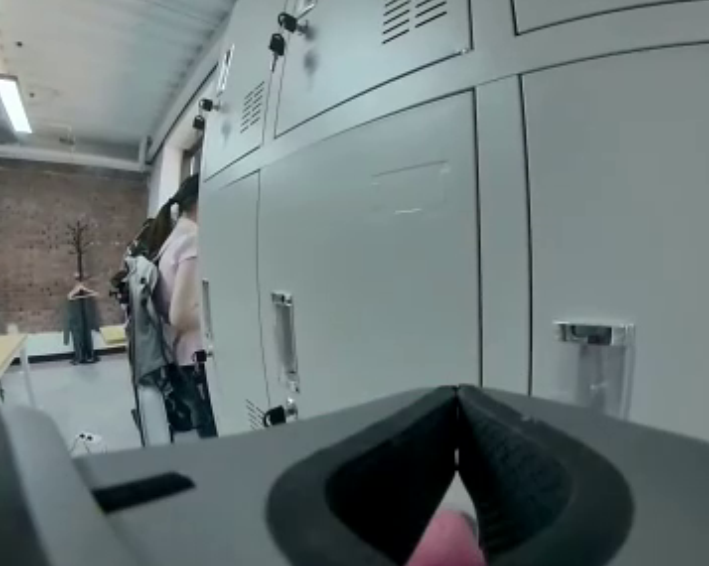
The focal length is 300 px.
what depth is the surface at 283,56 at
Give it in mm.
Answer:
337 mm.
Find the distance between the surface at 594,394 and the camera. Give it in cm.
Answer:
12.0 cm.
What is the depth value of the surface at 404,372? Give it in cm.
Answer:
21.6 cm.
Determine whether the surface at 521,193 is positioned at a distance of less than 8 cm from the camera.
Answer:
No.
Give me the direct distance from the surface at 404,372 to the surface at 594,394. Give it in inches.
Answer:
5.1 in.
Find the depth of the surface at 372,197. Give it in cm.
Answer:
22.5 cm.
